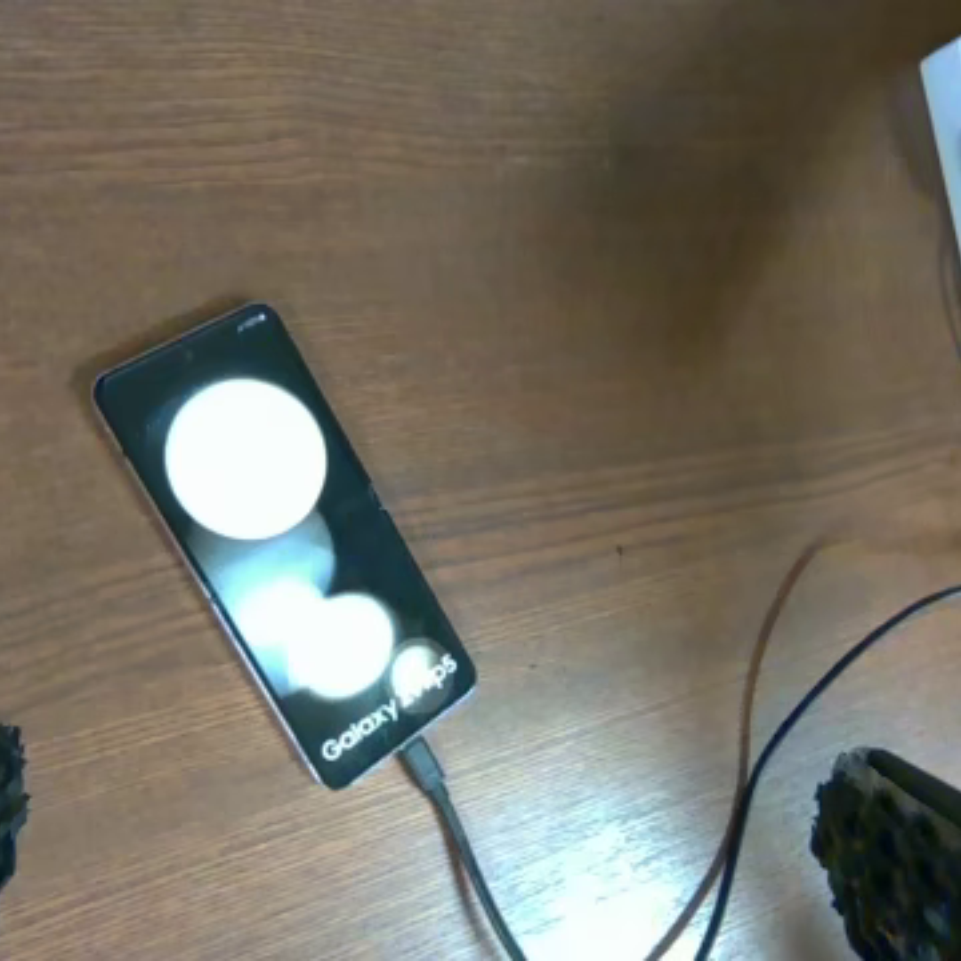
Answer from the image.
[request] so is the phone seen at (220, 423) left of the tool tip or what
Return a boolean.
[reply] true
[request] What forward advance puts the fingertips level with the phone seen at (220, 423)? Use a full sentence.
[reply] The along-axis distance from the fingertips to the phone seen at (220, 423) works out to 0.208 m.
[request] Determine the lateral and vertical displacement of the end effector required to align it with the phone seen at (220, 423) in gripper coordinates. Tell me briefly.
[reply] You'd move 0.076 m left and 0.042 m down.
